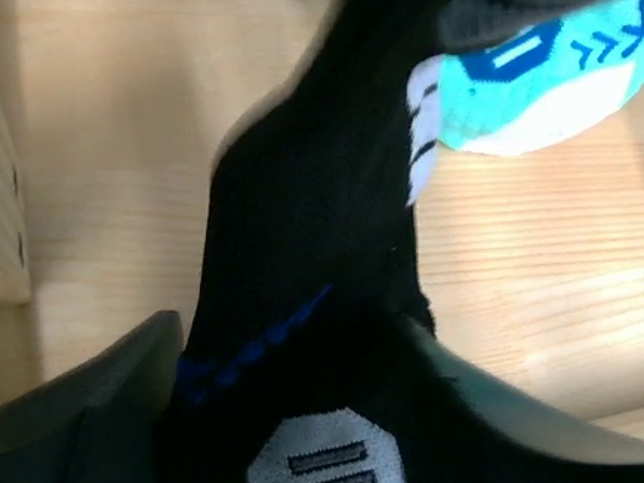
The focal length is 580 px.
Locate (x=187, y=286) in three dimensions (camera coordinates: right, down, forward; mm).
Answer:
(-48, 16, 202)

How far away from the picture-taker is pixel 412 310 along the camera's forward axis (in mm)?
147

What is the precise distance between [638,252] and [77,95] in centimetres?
25.7

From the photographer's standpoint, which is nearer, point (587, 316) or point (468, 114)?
point (468, 114)

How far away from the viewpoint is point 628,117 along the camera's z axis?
300 millimetres

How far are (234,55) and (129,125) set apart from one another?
0.051 metres

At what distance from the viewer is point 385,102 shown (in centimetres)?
10.0

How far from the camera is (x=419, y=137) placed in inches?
4.59

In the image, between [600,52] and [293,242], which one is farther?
[600,52]

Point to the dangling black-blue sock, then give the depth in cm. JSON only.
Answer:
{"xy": [295, 236], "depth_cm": 11.1}

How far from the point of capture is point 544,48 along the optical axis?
23.2cm

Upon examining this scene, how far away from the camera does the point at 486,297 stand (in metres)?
0.248

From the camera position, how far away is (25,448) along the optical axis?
2.47 inches

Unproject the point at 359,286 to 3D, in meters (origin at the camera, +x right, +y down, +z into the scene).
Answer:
(0.008, 0.010, 0.130)

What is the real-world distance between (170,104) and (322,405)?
0.130m

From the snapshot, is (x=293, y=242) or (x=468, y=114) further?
(x=468, y=114)

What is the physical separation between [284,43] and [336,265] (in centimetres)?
14.4

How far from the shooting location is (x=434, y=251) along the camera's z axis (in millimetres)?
243
